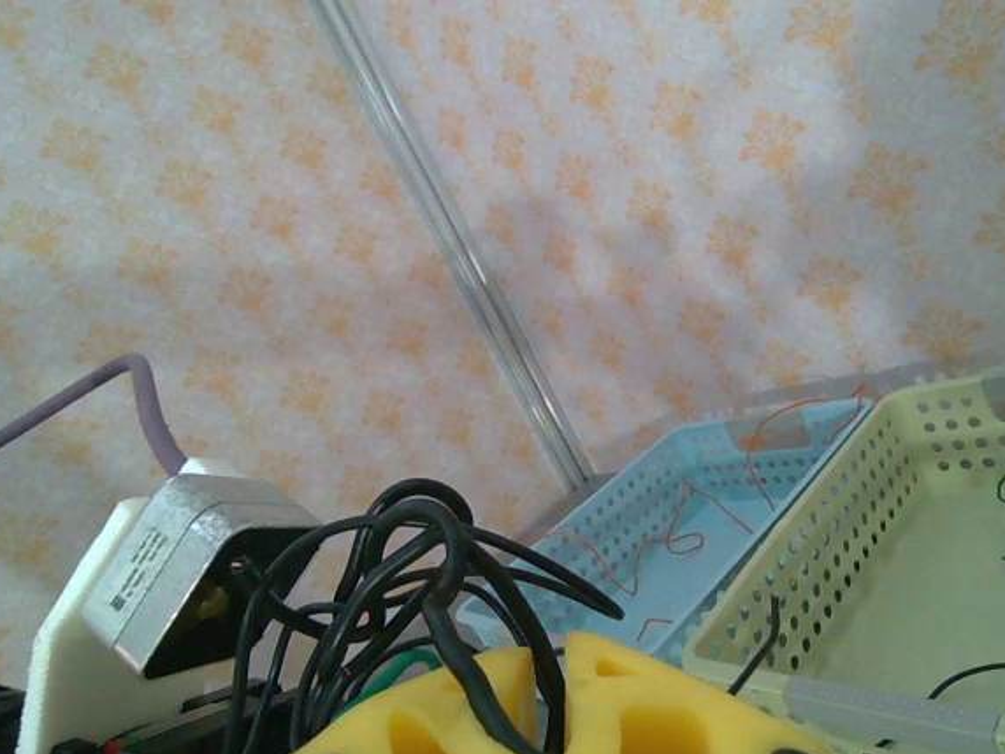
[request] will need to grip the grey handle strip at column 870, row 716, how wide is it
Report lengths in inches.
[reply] 0.6 in
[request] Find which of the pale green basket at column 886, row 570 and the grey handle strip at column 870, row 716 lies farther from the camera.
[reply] the pale green basket
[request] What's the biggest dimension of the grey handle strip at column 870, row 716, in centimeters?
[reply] 7.7 cm
